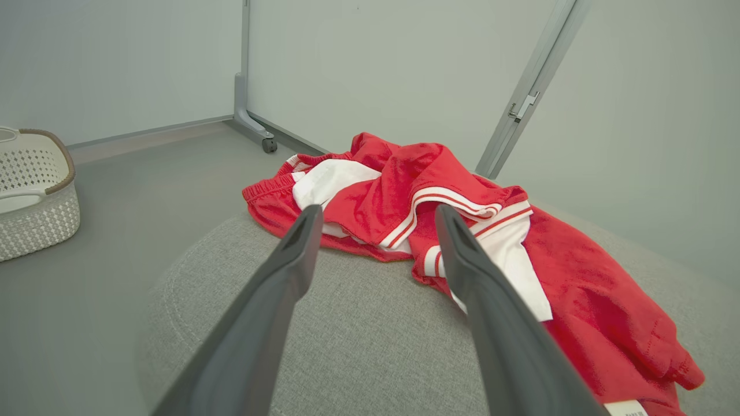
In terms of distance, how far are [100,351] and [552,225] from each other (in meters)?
0.67

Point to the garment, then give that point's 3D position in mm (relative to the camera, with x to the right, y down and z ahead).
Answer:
[584,277], at (188, 69, 244)

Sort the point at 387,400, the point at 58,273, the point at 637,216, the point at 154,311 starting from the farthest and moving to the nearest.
the point at 637,216
the point at 58,273
the point at 154,311
the point at 387,400

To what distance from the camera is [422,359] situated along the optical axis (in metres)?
0.21

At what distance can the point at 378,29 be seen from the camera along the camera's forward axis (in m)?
0.77

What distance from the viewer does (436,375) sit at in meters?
0.21

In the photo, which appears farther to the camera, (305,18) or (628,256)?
(305,18)

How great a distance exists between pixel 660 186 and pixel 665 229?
4.42 inches

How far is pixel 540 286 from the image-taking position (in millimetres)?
248

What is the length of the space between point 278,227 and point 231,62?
0.97m

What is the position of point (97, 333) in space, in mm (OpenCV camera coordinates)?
(-463, 227, 452)

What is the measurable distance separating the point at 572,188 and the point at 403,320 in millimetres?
685

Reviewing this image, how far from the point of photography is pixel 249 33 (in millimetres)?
978

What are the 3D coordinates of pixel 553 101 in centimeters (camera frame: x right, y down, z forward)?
(42.8, -23.1, 65.3)

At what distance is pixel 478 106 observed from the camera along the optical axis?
0.73m

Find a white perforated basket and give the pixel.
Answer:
(32, 190)

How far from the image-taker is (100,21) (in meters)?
0.66

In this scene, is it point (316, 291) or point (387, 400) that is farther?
point (316, 291)

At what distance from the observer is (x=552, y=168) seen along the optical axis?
70.8cm
